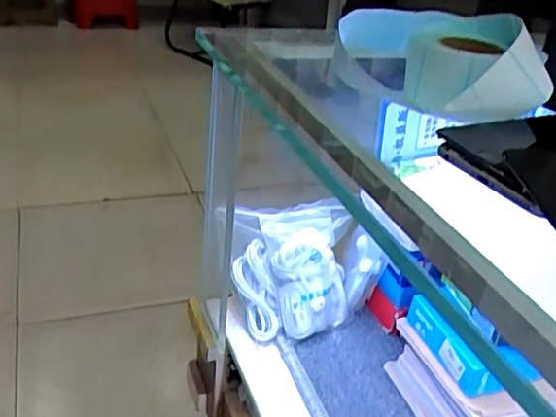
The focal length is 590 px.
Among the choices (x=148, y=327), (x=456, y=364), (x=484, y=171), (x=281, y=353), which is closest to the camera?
(x=484, y=171)

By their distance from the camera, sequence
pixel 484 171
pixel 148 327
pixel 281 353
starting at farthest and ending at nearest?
pixel 148 327
pixel 281 353
pixel 484 171

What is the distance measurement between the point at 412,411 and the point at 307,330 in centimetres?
12.4

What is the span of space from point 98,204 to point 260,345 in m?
1.51

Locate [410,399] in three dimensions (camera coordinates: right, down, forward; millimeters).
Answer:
(120, 173, 533)

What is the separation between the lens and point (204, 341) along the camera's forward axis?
2.056 ft

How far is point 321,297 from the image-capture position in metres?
0.59

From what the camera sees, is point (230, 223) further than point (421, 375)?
Yes

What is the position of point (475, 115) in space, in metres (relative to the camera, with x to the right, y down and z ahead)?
(0.118, -0.055, 0.351)

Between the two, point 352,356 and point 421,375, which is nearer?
point 421,375

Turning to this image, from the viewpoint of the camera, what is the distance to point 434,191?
0.63m

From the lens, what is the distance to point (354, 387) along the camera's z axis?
54.8 cm

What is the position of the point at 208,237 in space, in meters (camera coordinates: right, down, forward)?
(-0.073, 0.031, 0.625)

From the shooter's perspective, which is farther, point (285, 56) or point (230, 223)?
point (230, 223)

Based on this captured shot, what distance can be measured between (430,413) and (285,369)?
0.482 feet

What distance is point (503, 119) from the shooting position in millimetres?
360

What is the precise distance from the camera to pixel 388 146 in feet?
2.05

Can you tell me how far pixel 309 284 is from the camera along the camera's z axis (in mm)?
601

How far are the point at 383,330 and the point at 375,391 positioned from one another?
8.1 centimetres

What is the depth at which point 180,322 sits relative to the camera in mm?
1569

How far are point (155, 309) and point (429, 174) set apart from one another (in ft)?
3.73

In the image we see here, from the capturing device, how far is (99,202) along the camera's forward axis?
6.528 feet

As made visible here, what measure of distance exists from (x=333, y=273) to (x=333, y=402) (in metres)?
0.14
